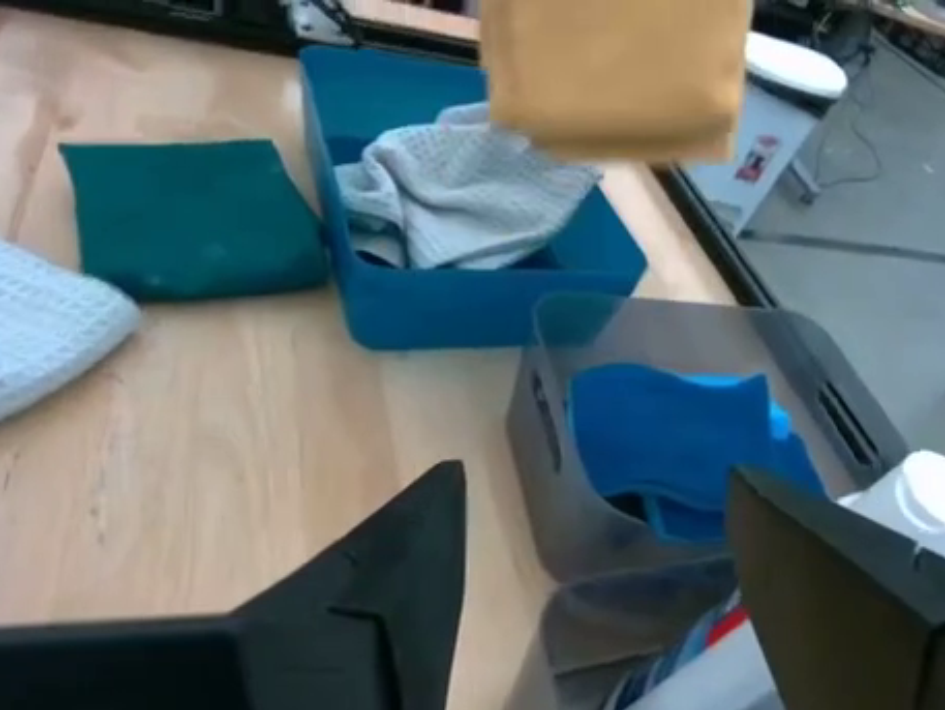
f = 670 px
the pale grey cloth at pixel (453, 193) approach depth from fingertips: 13.5 in
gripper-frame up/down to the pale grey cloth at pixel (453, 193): 0.6 in up
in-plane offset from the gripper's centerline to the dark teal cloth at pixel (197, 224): 8.3 in to the left, 0.1 in up
